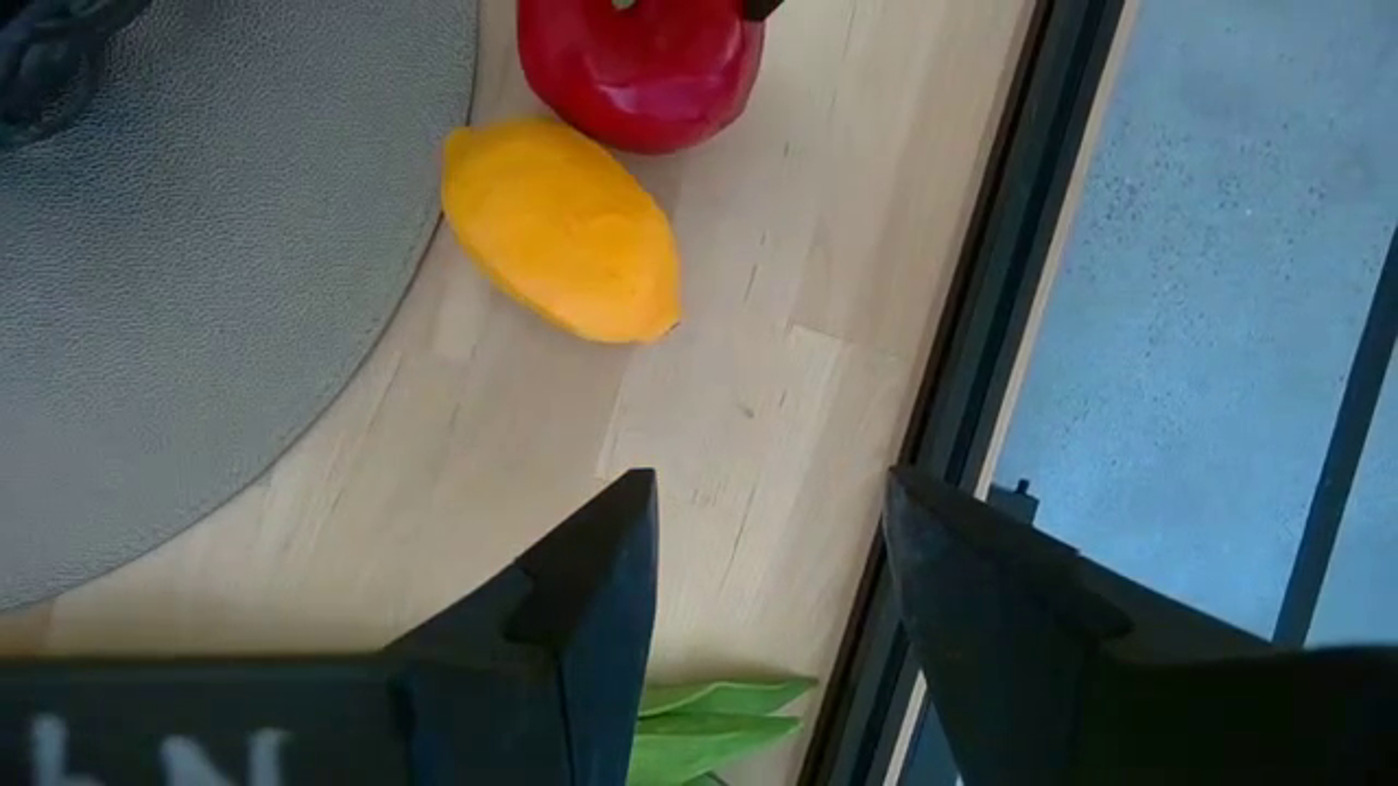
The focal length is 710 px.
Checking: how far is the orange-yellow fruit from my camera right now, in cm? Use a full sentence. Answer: The camera's distance to the orange-yellow fruit comes out to 18.7 cm.
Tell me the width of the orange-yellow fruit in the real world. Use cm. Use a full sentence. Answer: For the orange-yellow fruit, the width is 4.6 cm.
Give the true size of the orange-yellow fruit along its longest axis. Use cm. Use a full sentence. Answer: The physical length of the orange-yellow fruit comes to roughly 7.8 cm.
